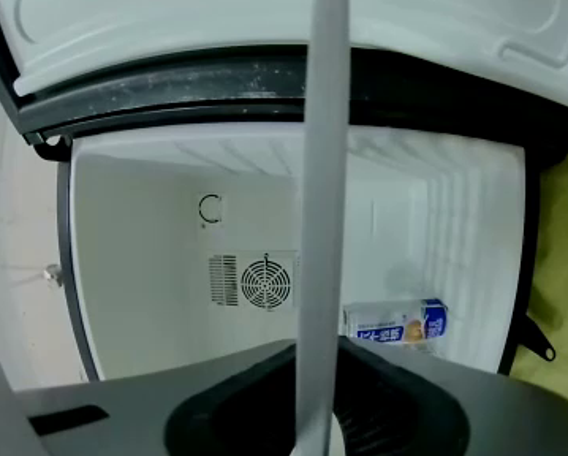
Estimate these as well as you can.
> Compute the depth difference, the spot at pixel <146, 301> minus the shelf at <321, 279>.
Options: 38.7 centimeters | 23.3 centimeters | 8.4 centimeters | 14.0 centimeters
23.3 centimeters
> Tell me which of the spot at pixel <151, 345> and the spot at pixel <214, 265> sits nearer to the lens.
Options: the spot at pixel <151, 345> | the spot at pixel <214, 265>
the spot at pixel <151, 345>
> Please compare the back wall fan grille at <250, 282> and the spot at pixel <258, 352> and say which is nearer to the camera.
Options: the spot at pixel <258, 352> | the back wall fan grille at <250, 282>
the spot at pixel <258, 352>
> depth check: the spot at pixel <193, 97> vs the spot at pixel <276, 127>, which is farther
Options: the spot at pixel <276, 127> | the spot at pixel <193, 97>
the spot at pixel <276, 127>
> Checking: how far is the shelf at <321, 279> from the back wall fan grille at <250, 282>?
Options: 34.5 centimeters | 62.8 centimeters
34.5 centimeters
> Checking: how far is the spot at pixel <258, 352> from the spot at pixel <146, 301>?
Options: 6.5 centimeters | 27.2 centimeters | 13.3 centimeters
27.2 centimeters
